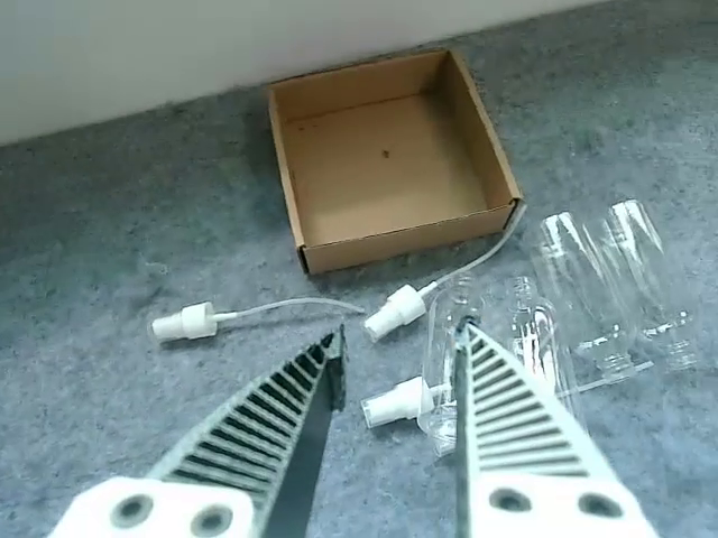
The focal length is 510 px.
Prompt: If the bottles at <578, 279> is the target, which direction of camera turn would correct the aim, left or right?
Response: right

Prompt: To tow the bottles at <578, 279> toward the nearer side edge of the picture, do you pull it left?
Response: no

